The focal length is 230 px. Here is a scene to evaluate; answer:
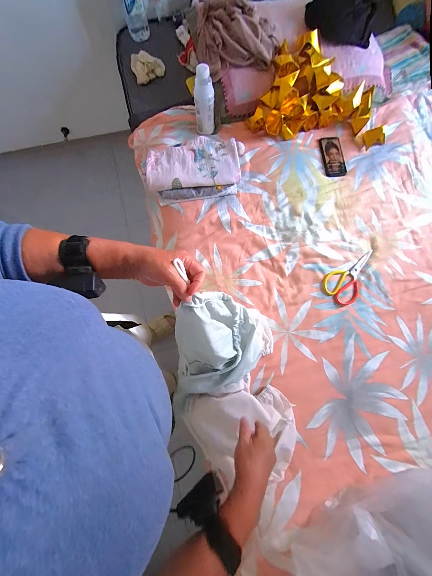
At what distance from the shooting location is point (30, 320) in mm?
195

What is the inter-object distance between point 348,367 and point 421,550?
375mm

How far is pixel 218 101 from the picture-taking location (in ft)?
2.519

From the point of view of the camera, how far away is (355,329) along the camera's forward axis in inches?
26.77

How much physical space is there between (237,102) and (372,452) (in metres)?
1.178

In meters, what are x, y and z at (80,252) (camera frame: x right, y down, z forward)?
(-0.192, -0.050, 0.320)

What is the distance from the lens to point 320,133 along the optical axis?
800 mm

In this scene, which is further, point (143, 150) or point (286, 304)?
point (143, 150)

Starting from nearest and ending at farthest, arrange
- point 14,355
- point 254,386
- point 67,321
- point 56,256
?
point 14,355 < point 67,321 < point 56,256 < point 254,386

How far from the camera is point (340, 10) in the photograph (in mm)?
738

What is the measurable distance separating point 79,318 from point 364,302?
0.785 meters

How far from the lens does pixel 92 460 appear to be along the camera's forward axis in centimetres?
17.2

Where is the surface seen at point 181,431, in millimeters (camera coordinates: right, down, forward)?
(-94, 387, 609)

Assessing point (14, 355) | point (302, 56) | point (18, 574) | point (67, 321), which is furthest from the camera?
point (302, 56)

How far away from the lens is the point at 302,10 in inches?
28.76

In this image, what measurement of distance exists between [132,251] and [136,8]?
3.277ft

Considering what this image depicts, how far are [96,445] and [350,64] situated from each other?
120.5cm

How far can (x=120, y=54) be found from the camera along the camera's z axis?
797 mm

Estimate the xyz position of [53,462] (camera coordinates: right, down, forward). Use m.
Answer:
(-0.111, 0.119, 0.154)

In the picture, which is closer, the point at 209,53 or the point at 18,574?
the point at 18,574

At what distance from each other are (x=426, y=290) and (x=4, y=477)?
3.266ft

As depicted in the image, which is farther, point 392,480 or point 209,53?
point 209,53

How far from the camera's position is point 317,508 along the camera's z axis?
59.1cm
